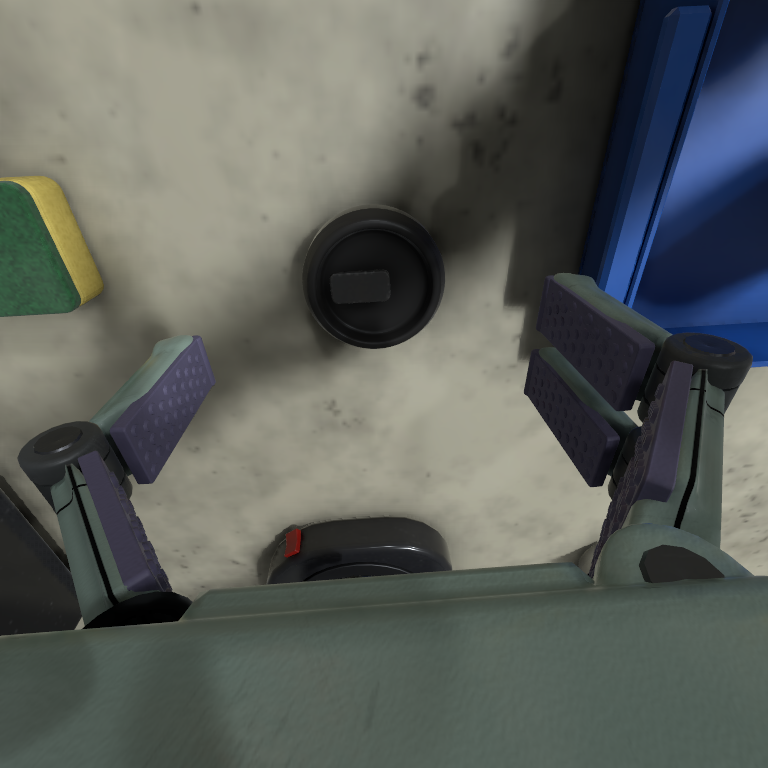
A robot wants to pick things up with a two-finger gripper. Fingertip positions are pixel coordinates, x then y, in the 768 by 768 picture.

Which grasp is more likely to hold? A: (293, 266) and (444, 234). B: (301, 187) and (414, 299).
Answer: A

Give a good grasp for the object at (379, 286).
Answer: [[299, 279], [447, 266]]

